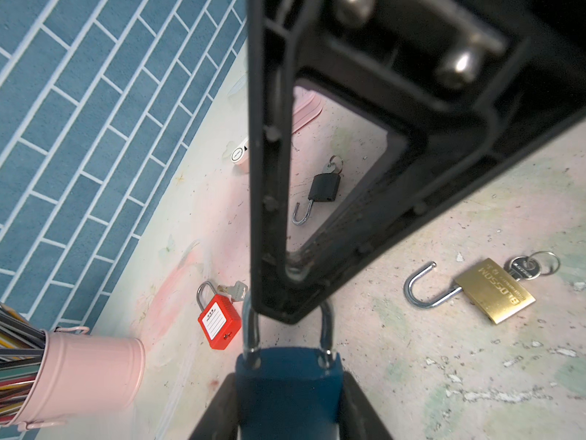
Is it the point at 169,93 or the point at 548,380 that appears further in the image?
the point at 169,93

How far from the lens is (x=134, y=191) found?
20.02 inches

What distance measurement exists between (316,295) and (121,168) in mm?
552

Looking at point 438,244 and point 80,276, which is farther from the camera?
point 80,276

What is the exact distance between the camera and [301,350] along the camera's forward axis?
0.290 ft

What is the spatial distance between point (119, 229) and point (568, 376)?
0.633 meters

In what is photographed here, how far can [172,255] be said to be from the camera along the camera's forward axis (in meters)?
0.410

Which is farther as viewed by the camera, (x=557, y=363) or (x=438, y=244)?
(x=438, y=244)

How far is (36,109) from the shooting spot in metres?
0.388

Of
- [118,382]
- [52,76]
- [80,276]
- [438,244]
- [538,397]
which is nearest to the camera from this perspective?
[538,397]

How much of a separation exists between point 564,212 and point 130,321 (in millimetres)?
539

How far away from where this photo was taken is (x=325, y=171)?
0.301m

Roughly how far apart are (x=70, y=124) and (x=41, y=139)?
46mm

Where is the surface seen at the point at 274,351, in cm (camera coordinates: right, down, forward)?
(-0.7, 4.5, 8.7)

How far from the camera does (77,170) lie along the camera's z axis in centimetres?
43.5

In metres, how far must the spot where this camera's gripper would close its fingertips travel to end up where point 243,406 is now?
0.017

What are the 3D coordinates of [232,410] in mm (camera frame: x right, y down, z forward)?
(-19, 56, 74)

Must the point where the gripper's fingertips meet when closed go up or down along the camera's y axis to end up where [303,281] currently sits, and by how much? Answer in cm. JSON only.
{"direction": "up", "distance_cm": 4.3}

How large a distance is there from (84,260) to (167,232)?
0.180 metres

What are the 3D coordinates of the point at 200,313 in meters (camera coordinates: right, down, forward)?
(-0.124, 0.118, 0.319)

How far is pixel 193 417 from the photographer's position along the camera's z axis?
258mm

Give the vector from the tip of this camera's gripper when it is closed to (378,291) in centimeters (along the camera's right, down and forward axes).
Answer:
(7.8, 0.1, 12.5)

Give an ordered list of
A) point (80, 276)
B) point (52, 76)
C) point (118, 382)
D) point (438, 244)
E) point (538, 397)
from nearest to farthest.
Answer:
point (538, 397) < point (438, 244) < point (118, 382) < point (52, 76) < point (80, 276)

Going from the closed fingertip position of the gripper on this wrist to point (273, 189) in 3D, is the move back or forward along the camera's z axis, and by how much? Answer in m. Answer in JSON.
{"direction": "back", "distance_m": 0.033}

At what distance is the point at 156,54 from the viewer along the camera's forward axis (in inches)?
19.77

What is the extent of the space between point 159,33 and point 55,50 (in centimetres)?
17.6

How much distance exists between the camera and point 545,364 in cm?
14.7
